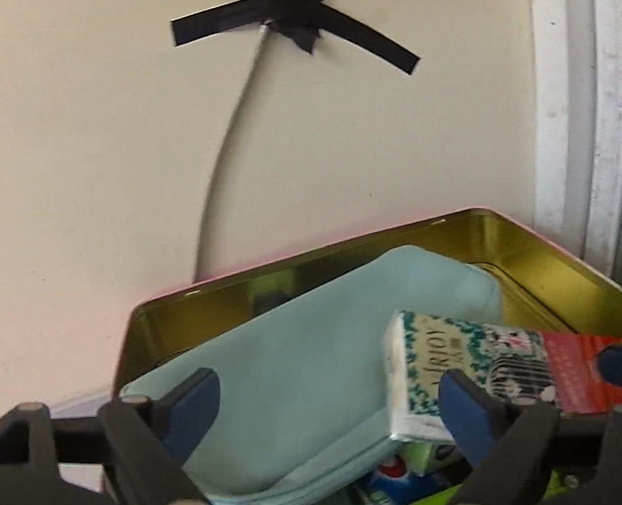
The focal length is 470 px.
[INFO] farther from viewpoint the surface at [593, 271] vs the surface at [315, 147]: The surface at [315, 147]
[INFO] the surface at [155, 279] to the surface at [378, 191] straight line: 0.199 metres
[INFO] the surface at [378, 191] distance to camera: 0.402 metres
